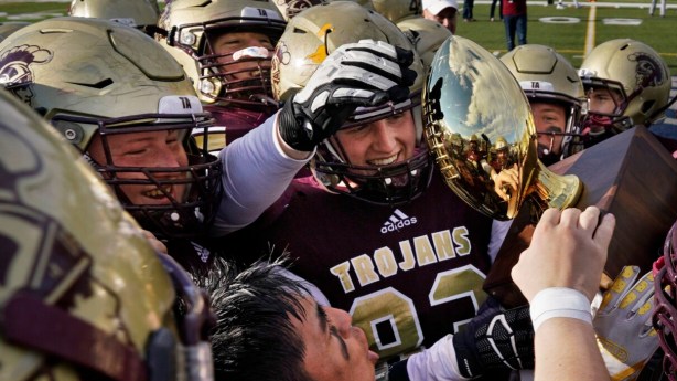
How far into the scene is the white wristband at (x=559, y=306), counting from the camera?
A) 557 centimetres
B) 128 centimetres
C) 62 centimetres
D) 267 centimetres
B

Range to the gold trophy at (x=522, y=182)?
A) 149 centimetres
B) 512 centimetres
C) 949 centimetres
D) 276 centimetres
A

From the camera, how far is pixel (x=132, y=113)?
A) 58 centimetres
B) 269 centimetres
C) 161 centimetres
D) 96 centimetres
C

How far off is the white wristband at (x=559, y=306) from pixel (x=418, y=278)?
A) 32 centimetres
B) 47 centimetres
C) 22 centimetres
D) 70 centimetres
B

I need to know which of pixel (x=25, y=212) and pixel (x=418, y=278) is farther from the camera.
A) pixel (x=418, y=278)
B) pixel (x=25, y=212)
A

